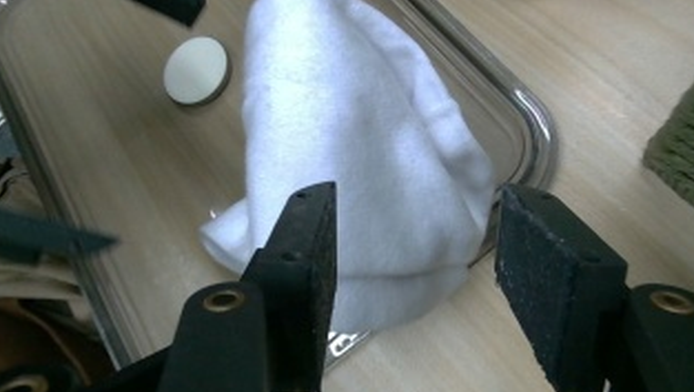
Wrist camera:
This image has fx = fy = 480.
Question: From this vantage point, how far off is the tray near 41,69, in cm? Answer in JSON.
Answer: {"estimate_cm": 28.3}

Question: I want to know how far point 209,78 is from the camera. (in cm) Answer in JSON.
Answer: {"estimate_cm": 23.3}

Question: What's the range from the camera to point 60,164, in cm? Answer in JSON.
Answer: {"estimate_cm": 26.0}

